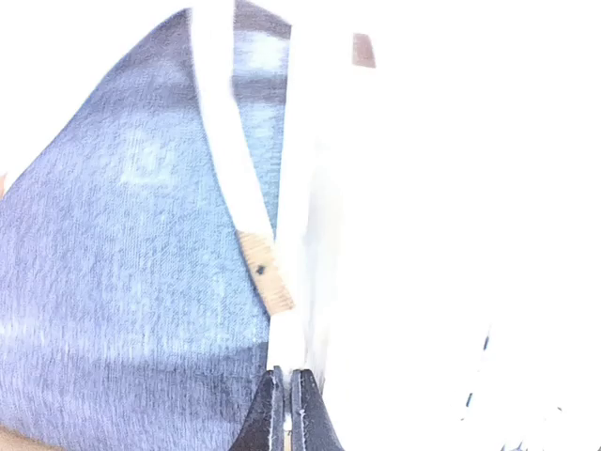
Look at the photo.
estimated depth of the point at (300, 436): 6.1 cm.
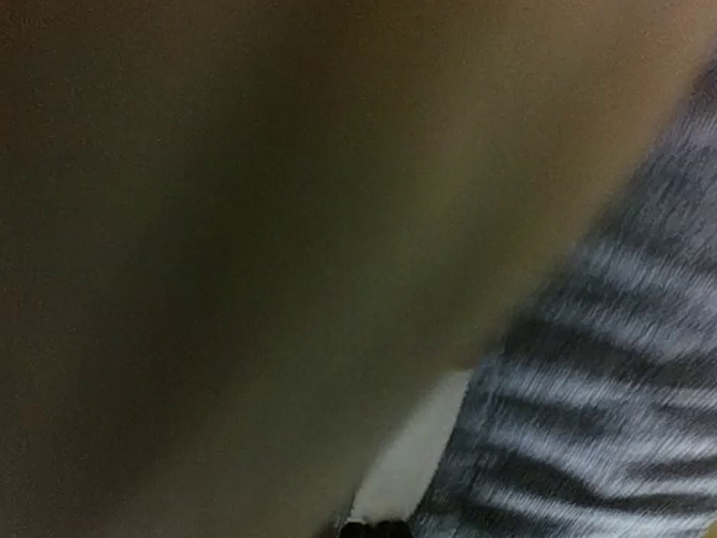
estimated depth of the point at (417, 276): 7.3 cm.
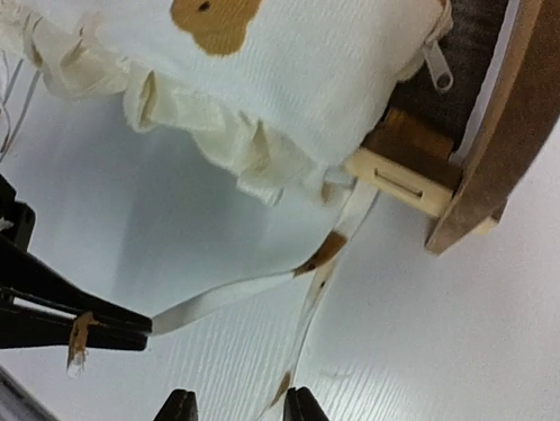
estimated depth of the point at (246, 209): 25.3 cm.
